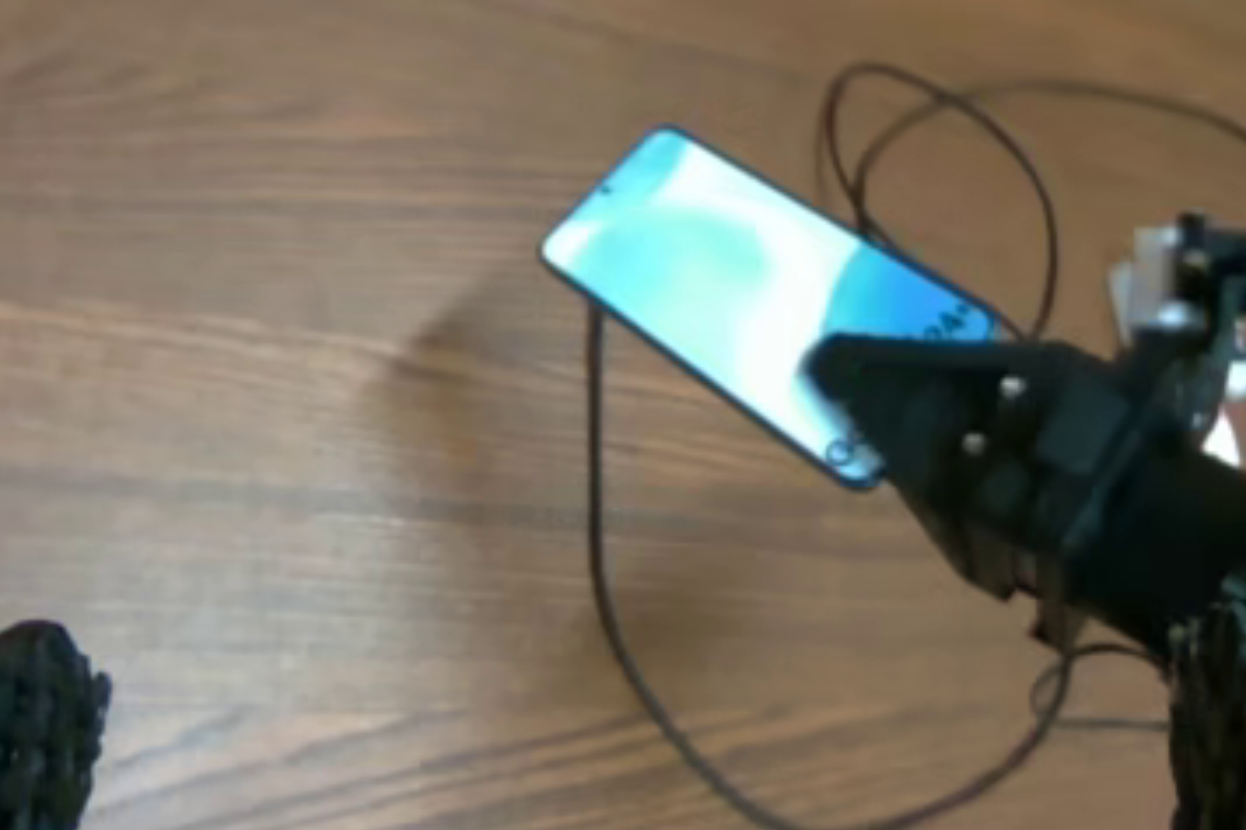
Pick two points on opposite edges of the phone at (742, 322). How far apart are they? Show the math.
Physical span ~ 7.4 cm
Opposite edges: (701, 380), (820, 216)
Span in the image = sqrt((820 - 701)**2 + (380 - 216)**2) = 203 px
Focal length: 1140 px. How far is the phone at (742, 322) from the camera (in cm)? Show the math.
Distance = focal length * physical span / span in the image = 1140 * 7.4 / 203 = 41.6 cm
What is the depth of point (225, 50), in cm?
55.1
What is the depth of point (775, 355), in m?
0.383
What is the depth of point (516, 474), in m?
0.538
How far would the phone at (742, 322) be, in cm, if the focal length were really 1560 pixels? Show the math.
Distance = focal length * physical span / span in the image = 1560 * 7.4 / 203 = 56.9 cm
